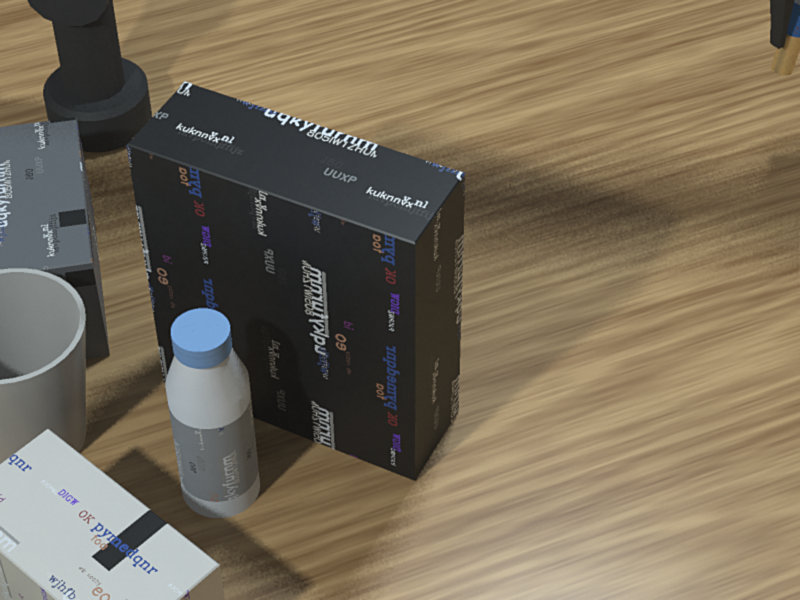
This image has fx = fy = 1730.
excess range of point [2, 23] relative to the box at [52, 214] - 26 cm.
estimated 3D distance, point [219, 290] to the battery at [790, 47] - 41 cm.
closest between point [468, 307] and the bottle at [211, 416] - The bottle at [211, 416].
distance from camera to the battery at [790, 47] - 109 cm.
